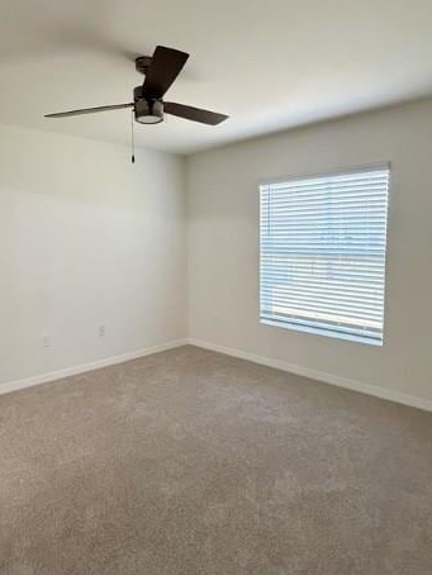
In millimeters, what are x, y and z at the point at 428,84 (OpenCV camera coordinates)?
(1465, -1416, 2765)

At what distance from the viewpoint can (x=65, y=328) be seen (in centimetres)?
395

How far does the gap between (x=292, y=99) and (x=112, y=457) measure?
111 inches

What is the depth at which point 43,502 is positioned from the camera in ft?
6.85

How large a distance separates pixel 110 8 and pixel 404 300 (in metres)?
2.93

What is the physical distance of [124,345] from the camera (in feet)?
14.7

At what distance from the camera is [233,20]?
6.16 ft

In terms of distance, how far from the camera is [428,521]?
2034mm

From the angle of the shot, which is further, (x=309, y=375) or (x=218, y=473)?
(x=309, y=375)

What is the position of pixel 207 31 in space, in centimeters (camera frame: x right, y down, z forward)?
(-5, -131, 197)

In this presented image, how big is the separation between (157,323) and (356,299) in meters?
2.32

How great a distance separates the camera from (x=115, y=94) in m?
2.74

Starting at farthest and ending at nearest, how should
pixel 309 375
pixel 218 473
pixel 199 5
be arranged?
1. pixel 309 375
2. pixel 218 473
3. pixel 199 5

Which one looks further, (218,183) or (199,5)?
(218,183)

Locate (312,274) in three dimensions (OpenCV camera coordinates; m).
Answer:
(0.93, -0.14, 3.94)

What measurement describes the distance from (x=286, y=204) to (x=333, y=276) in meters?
0.88

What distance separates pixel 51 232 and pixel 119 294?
3.33 ft

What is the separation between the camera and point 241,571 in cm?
170

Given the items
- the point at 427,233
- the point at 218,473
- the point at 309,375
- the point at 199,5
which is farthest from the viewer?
the point at 309,375

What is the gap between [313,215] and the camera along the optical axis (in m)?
3.87

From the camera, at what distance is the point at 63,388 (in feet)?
12.0

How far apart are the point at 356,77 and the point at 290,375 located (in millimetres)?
2702

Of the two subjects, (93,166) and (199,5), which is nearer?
(199,5)
